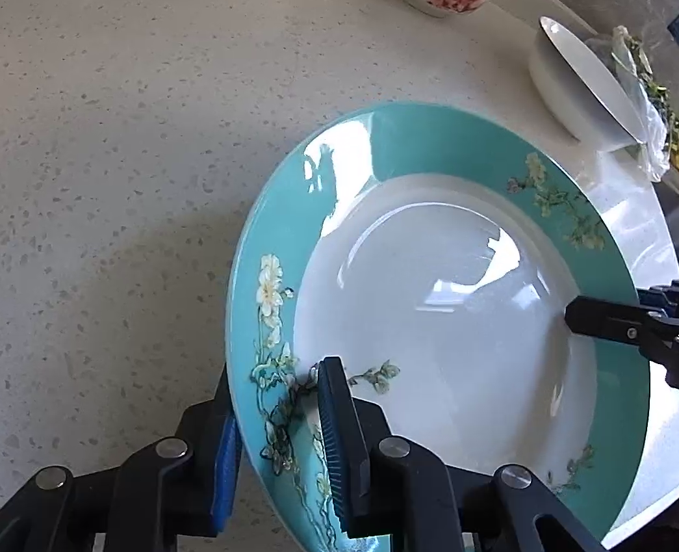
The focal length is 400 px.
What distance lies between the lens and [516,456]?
156 mm

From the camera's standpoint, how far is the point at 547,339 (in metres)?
0.18

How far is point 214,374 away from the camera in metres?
0.13

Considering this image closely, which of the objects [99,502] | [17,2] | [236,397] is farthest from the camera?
[17,2]

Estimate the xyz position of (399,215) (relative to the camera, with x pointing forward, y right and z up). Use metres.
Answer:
(0.171, 0.026, 0.026)

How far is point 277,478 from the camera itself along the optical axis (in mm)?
98

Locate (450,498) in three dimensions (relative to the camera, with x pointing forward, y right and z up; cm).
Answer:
(6.3, 2.2, -4.0)

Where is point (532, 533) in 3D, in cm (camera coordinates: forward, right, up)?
(5.5, 3.6, -4.5)

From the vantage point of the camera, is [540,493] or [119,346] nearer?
[540,493]

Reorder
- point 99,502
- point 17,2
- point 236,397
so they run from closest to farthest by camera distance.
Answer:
point 99,502
point 236,397
point 17,2

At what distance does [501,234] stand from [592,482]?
0.13 meters

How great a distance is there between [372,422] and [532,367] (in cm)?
11.8

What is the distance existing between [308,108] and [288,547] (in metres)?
0.20

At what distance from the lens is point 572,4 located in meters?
0.40

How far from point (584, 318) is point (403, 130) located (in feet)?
0.42

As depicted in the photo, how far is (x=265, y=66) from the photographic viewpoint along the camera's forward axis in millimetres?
192

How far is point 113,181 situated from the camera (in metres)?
0.14

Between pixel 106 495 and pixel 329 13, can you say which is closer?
pixel 106 495

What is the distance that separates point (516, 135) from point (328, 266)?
11.4 centimetres

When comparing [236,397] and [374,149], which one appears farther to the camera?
[374,149]

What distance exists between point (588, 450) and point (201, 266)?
20.5 centimetres

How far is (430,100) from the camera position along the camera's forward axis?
0.24m

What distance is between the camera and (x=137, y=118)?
0.15 meters
